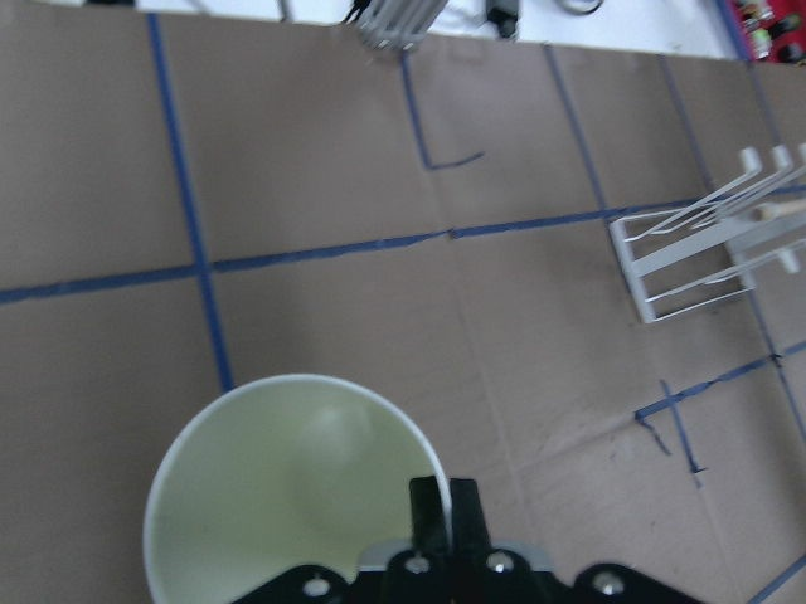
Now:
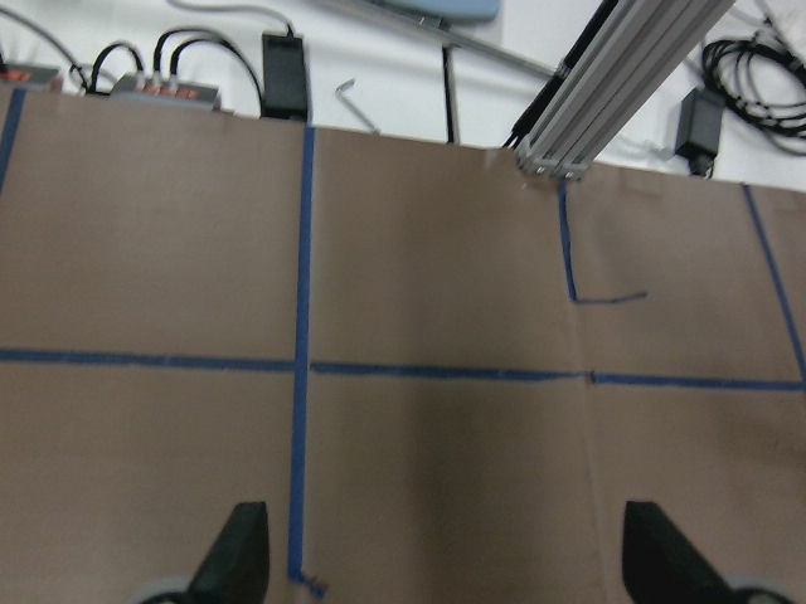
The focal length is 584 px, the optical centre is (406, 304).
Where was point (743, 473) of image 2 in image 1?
[569, 289]
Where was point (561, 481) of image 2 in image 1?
[443, 323]
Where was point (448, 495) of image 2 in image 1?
[359, 353]
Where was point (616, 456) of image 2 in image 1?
[480, 294]
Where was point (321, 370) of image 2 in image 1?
[222, 269]
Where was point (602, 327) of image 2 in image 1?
[454, 189]
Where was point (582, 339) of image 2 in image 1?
[440, 201]
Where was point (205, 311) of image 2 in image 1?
[87, 230]
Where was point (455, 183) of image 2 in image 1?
[303, 65]
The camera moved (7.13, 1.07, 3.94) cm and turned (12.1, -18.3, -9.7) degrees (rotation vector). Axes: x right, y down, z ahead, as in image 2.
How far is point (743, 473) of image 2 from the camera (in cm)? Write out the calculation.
Same point in image 1: (569, 289)
Lens distortion: small
Corrected for the turn = (569, 289) rotated by (-12.1, 18.3, 9.7) degrees = (794, 473)
Parallax in x = 794 - 743 = 51 px
Pixels from centre = 794 - 406 = 388 px
Depth = (focal length × move right - pixels from centre × move ahead) / parallax = (584 × 7.13 - 388 × 3.94) / 51 = (4163.92 - 1528.72) / 51 = 2635.2 / 51 = 51.7 cm
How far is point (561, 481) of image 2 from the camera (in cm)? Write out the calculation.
Same point in image 1: (443, 323)
Lens distortion: small
Corrected for the turn = (443, 323) rotated by (-12.1, 18.3, 9.7) degrees = (630, 480)
Parallax in x = 630 - 561 = 69 px
Pixels from centre = 630 - 406 = 224 px
Depth = (focal length × move right - pixels from centre × move ahead) / parallax = (584 × 7.13 - 224 × 3.94) / 69 = (4163.92 - 882.56) / 69 = 3281.36 / 69 = 47.6 cm
